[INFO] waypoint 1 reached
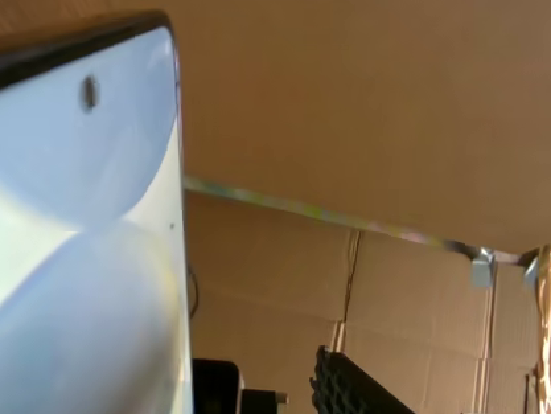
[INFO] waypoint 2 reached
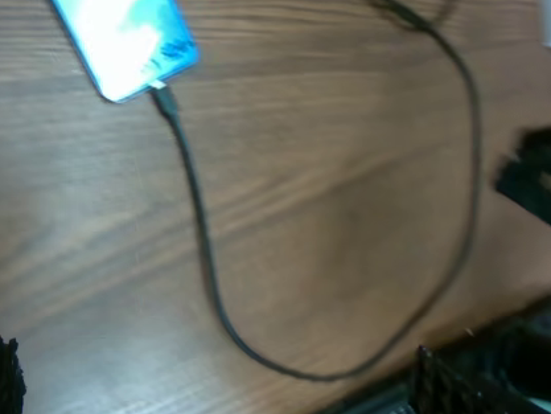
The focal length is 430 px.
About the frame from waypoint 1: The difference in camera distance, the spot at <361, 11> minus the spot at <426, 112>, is -13 centimeters.
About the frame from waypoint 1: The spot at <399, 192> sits 79 centimeters from the camera.
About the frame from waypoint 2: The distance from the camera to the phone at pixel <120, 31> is 27 centimeters.
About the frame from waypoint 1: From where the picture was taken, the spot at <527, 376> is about 93 centimeters away.
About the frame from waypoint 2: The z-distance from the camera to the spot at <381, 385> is 41 centimeters.
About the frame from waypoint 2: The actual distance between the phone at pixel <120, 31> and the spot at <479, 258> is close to 42 centimeters.
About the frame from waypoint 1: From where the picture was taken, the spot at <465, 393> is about 91 centimeters away.
